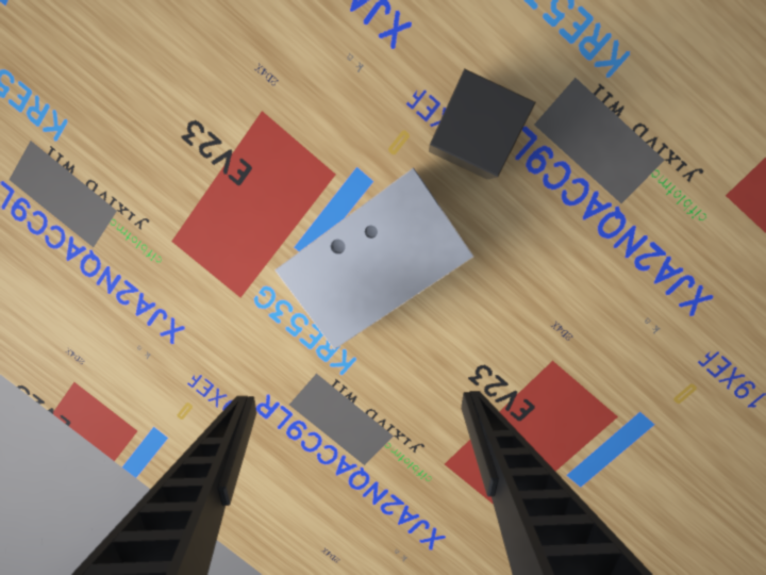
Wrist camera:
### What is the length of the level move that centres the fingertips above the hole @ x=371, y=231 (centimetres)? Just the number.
4.6

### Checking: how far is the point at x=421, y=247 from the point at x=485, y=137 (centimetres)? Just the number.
5.4

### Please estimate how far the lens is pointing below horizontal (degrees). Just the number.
77

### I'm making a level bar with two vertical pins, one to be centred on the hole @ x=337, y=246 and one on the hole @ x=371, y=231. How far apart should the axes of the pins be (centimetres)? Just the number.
1.7

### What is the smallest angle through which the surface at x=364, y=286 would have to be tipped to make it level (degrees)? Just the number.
0

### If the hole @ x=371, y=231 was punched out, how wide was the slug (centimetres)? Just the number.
0.6

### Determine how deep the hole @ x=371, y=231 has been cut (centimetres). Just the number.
0.7

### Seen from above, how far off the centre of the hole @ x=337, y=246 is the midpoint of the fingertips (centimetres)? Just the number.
4.4

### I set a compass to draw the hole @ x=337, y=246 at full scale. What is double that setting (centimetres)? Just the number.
0.7

